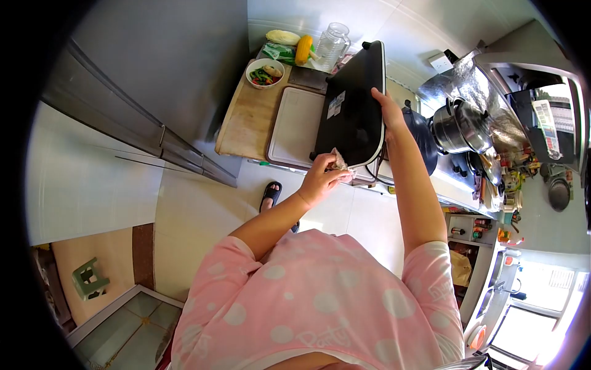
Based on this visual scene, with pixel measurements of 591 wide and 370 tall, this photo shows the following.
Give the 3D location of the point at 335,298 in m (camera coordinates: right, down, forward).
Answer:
(0.032, 0.151, 0.234)

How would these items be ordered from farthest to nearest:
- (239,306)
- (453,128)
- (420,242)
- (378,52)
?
(453,128)
(378,52)
(420,242)
(239,306)

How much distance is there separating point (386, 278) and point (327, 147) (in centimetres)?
36.4

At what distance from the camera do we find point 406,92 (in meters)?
0.799

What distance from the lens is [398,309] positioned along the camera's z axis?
20.7 cm

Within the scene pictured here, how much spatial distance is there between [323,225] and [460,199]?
112.4 centimetres

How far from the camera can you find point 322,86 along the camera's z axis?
671mm

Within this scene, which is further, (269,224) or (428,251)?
(269,224)

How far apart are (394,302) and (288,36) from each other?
0.882m

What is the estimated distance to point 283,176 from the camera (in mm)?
1355

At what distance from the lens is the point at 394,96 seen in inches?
30.95

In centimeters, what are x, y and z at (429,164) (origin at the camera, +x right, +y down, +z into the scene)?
(49.7, -11.5, 68.8)

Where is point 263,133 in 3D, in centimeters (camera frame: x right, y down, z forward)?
(-16.7, -19.7, 60.8)

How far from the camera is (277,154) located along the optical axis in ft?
1.935

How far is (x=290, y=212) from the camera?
44.1cm

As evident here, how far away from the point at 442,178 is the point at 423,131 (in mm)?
381

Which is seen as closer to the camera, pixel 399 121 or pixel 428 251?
pixel 428 251

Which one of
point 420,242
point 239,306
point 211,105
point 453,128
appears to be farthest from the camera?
point 453,128

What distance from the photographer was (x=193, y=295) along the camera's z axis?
0.709 feet

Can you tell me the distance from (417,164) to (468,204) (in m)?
0.998

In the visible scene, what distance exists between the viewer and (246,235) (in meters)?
0.391

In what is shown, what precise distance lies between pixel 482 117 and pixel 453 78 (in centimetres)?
25.3

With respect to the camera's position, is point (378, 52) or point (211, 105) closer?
point (378, 52)
